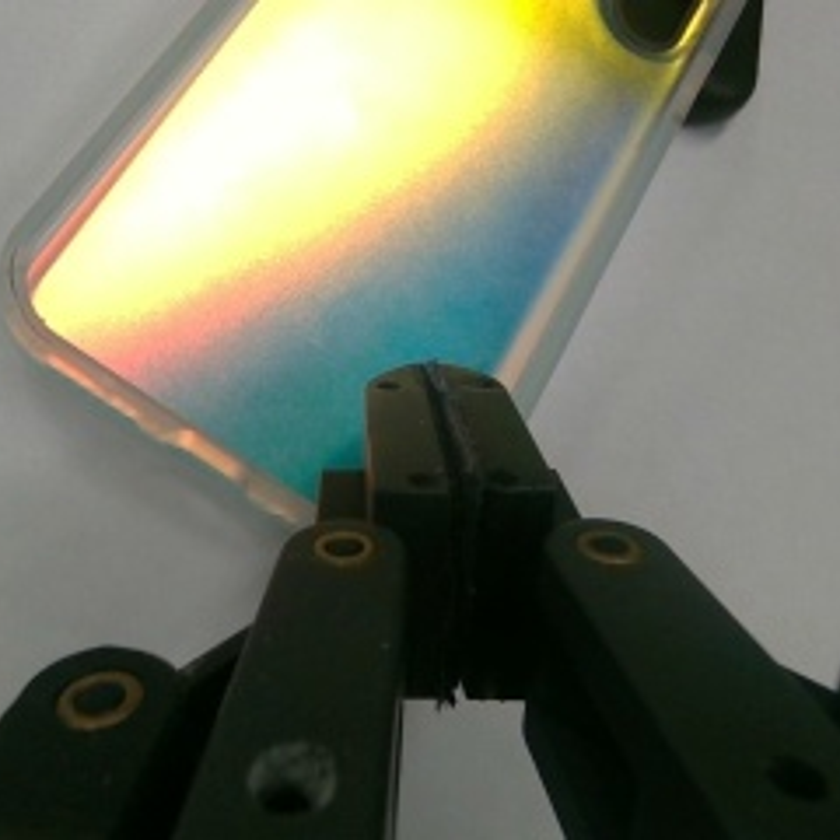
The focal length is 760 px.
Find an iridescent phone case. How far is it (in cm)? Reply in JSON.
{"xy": [337, 211], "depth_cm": 12.5}
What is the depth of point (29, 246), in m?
0.109
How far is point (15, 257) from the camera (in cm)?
10.8
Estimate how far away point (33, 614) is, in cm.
9.8
